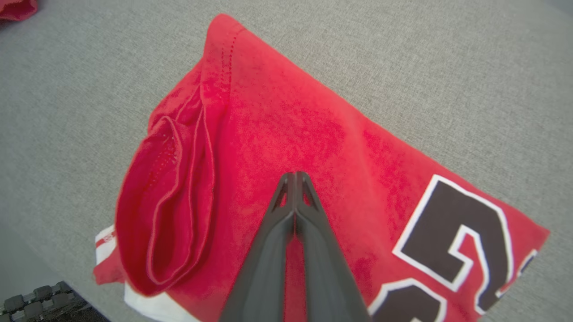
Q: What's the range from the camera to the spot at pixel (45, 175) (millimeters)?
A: 165 millimeters.
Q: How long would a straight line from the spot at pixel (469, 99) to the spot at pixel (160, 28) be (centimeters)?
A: Approximately 25.8 centimeters.
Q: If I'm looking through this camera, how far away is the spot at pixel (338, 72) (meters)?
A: The camera is 0.171 meters from the spot at pixel (338, 72).
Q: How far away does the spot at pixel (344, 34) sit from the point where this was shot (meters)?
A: Maybe 0.181 meters.
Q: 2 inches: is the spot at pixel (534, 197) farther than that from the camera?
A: Yep
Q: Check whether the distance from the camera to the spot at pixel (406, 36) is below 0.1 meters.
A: Nope
